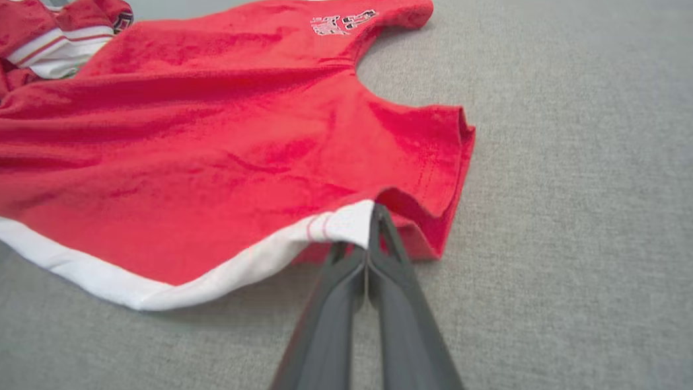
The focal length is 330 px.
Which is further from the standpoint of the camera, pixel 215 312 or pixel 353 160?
pixel 353 160

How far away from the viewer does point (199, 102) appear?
217 millimetres

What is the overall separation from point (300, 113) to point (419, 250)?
11.7 cm

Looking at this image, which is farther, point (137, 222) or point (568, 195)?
point (137, 222)

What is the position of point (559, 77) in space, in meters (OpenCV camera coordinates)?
(0.133, -0.073, 0.194)

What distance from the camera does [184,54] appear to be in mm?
242

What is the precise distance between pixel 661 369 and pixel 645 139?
0.368 ft

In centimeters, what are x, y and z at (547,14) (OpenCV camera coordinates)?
(16.4, -14.7, 25.2)

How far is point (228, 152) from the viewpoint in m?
0.187

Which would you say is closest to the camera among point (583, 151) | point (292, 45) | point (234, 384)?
point (234, 384)

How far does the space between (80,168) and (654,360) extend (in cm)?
29.2

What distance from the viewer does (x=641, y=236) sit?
12.8 cm

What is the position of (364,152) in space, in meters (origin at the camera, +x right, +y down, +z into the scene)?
(0.010, -0.023, 0.173)

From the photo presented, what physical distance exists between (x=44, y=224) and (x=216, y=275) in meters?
0.131

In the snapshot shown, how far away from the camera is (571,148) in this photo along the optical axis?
159 millimetres

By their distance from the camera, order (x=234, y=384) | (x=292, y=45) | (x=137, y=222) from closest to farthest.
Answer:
(x=234, y=384)
(x=137, y=222)
(x=292, y=45)

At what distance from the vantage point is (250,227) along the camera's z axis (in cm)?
16.6

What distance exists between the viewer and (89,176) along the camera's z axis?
0.191m

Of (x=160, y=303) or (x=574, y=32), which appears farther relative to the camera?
(x=574, y=32)

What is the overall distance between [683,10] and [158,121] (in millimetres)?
399

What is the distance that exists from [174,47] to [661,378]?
323 mm

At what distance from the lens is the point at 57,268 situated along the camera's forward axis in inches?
6.86

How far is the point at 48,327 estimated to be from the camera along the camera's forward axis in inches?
6.62
